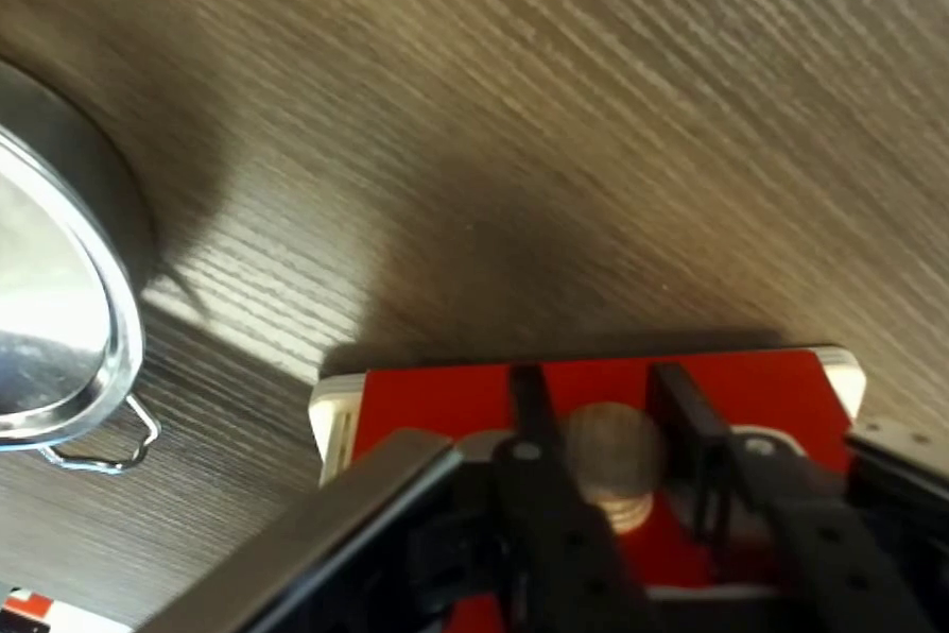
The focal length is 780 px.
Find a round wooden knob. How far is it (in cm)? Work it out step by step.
Location: (614, 449)
Endpoints: (590, 404), (647, 517)
Span in pixels = √((647 - 590)² + (517 - 404)²) = 127 px
Real span ≈ 2.8 cm
Depth = focal length × real span / span in pixels = 780 × 2.8 / 127 = 17.2 cm
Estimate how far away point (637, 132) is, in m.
0.172
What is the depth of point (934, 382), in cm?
21.4
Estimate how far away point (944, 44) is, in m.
0.157
